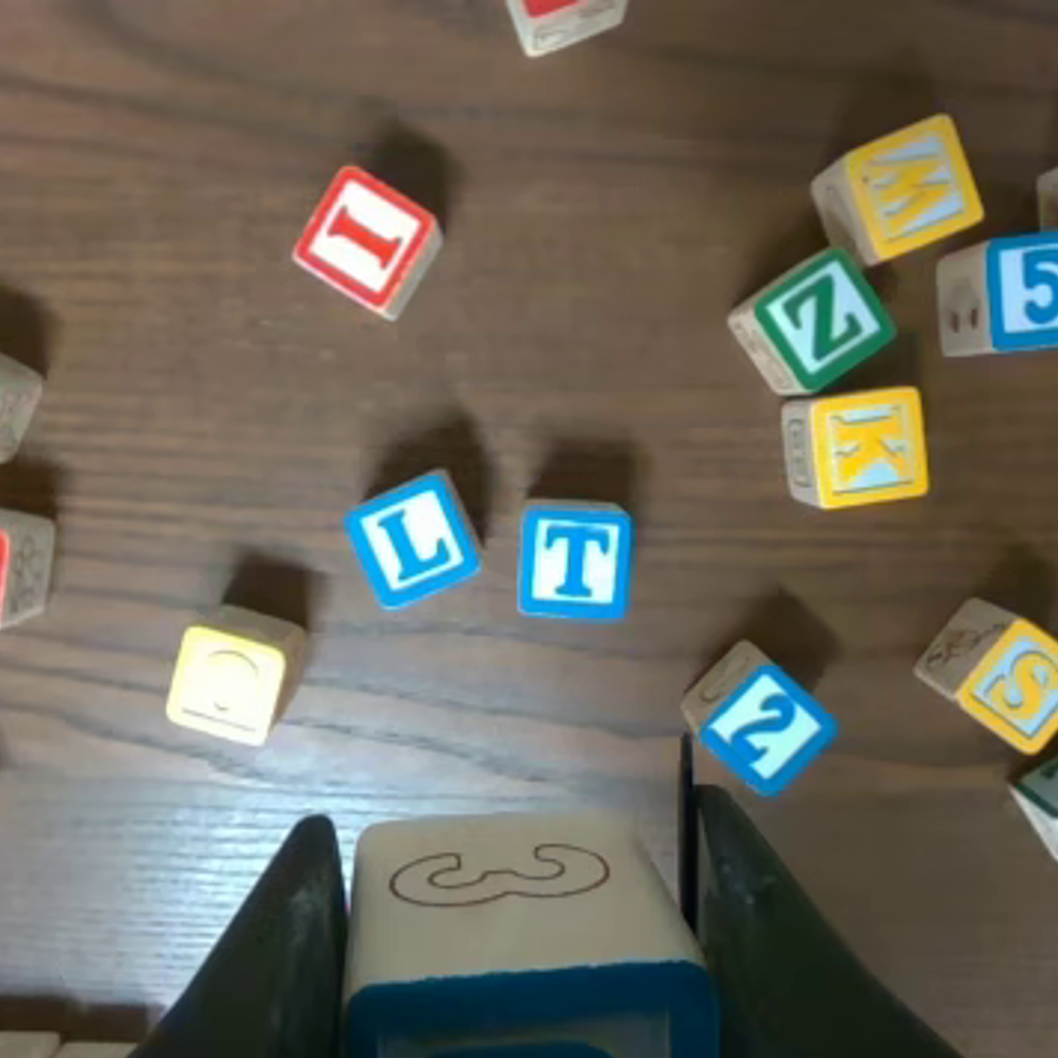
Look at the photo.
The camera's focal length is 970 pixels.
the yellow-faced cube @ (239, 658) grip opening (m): 0.032
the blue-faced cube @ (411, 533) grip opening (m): 0.032
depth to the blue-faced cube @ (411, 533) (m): 0.271
